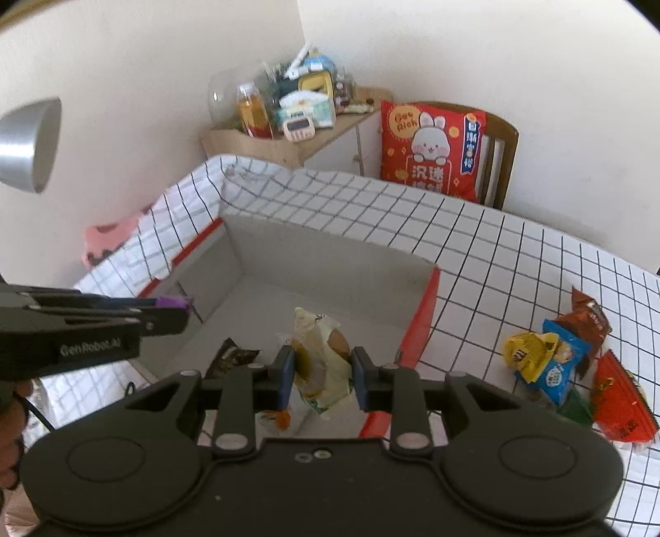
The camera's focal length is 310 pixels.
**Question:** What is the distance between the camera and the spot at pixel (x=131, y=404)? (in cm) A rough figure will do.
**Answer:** The depth is 7 centimetres.

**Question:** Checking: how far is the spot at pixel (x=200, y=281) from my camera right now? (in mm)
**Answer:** Maybe 369 millimetres.

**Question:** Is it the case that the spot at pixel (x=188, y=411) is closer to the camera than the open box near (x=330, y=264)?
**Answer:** Yes

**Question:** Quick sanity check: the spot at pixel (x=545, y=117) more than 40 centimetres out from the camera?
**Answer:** Yes

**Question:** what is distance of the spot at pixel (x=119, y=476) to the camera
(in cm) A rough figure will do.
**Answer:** Somewhere near 4 centimetres.

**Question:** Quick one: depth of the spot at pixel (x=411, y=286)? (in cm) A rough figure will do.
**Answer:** Maybe 29 centimetres.

